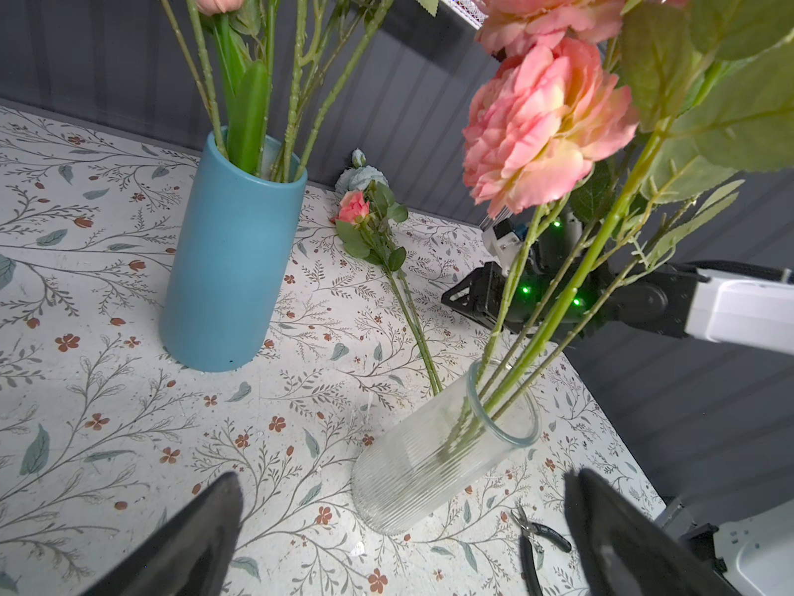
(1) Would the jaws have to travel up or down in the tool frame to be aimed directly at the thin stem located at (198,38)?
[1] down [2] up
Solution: [2]
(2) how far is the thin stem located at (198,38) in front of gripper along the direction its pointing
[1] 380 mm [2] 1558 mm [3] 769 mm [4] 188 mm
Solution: [4]
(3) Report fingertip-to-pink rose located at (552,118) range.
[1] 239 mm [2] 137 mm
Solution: [2]
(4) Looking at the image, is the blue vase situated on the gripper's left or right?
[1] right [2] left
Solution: [2]
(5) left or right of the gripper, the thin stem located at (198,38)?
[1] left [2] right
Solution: [1]
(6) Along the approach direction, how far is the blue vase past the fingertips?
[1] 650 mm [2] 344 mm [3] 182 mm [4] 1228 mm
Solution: [3]
